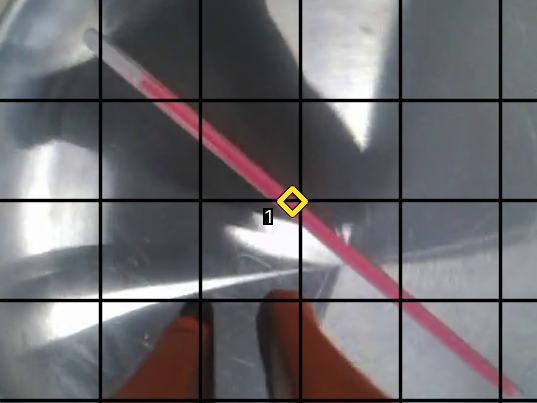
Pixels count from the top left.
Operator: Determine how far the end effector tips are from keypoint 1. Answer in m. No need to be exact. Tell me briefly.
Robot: About 0.07 metres from keypoint 1.
